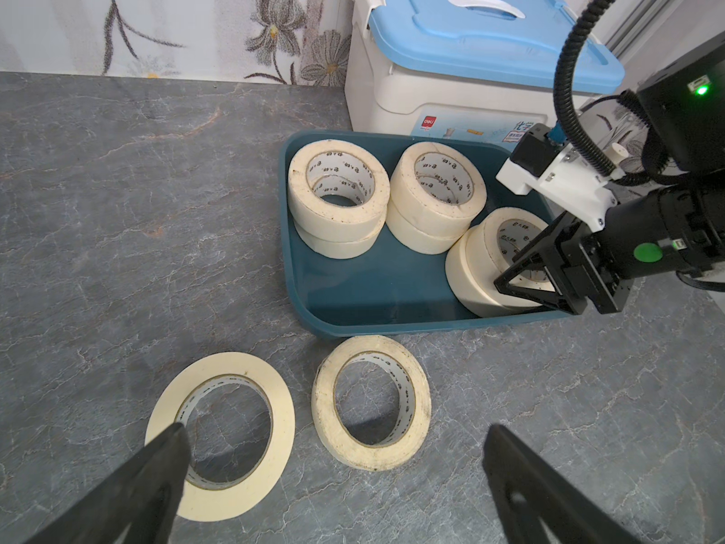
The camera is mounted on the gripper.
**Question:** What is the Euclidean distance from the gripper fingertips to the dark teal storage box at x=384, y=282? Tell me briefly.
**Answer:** Approximately 29.4 centimetres.

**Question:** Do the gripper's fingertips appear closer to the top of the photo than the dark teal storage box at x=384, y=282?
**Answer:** No.

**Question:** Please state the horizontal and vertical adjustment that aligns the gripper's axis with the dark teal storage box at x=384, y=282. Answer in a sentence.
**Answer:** Shift 6.5 centimetres right and 9.8 centimetres down.

